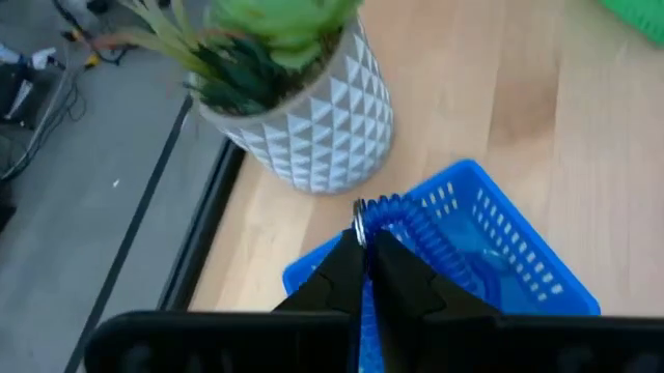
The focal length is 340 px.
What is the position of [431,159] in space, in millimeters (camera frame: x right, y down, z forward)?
(84, -27, 292)

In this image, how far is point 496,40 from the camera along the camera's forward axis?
313 mm

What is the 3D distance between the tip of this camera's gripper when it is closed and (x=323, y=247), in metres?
0.13

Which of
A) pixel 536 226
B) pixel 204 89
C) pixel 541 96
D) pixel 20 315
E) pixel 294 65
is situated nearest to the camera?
pixel 294 65

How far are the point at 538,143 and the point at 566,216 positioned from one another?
0.06 m

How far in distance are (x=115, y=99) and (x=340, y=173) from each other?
240.0 cm

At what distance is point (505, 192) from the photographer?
25.9 centimetres

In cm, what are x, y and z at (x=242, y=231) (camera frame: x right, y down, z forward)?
(-9.2, 4.2, 33.4)

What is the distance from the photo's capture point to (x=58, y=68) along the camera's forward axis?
7.993 ft

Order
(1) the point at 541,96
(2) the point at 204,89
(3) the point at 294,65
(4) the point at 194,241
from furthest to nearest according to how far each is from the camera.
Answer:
1. (4) the point at 194,241
2. (1) the point at 541,96
3. (2) the point at 204,89
4. (3) the point at 294,65

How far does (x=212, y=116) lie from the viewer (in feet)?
0.74

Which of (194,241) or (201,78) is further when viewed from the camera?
(194,241)

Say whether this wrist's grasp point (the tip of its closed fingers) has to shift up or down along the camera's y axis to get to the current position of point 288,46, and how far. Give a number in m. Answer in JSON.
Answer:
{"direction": "up", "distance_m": 0.101}

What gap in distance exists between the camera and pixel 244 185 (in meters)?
0.36

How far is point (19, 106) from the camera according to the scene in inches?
86.76

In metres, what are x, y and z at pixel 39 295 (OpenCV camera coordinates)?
(-1.489, 0.537, 1.679)

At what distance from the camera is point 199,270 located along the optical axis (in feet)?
1.08

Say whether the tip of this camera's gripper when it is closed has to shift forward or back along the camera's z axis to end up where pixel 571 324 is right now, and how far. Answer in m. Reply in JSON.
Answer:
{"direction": "back", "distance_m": 0.075}

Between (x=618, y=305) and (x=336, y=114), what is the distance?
0.21 meters

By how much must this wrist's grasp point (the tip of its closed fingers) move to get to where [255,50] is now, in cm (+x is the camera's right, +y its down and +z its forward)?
(-5.5, -9.9, 8.1)

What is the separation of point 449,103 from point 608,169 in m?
0.13

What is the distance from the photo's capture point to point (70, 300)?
62.75 inches

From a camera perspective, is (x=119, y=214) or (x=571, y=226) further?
(x=119, y=214)

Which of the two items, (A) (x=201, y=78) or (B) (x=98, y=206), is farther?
(B) (x=98, y=206)

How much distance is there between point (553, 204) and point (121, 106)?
2.43m

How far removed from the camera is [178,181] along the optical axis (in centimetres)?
163.7

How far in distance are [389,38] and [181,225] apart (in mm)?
1427
